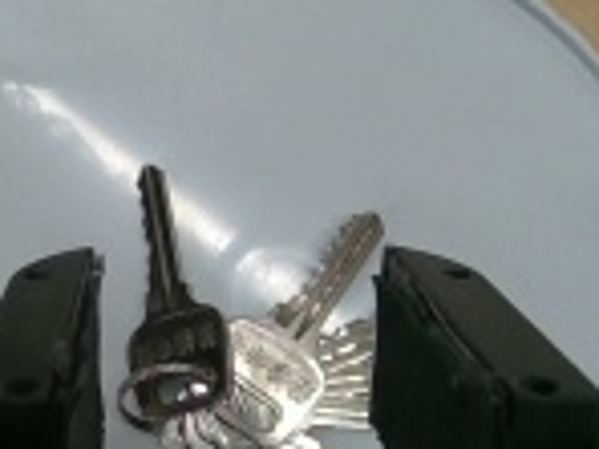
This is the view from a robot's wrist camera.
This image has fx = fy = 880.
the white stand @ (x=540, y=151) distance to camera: 0.193 m
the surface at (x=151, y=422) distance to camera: 0.169 m
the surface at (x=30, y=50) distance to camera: 0.184 m
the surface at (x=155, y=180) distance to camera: 0.180 m
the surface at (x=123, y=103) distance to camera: 0.185 m
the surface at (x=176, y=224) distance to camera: 0.180 m
